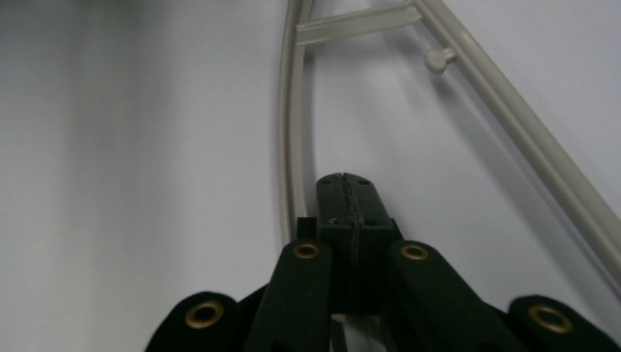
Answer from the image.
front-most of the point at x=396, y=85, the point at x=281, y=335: the point at x=281, y=335
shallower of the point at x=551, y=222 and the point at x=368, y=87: the point at x=551, y=222
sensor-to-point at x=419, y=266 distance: 7 centimetres
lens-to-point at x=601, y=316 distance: 9 centimetres
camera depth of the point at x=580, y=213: 10 centimetres
